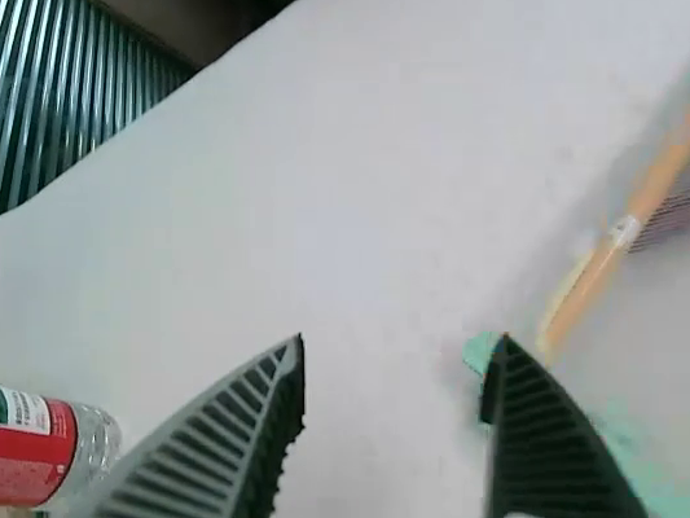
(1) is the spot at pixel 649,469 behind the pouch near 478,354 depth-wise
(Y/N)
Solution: N
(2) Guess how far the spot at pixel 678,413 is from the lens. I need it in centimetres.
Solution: Depth: 21.4 centimetres.
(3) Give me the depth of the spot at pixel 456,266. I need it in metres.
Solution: The depth is 0.292 metres.
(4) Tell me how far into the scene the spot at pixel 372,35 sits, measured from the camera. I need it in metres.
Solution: Roughly 0.392 metres.
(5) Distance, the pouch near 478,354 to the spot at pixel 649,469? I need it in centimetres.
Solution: Close to 8.0 centimetres.
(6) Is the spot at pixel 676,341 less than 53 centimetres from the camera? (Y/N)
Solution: Y
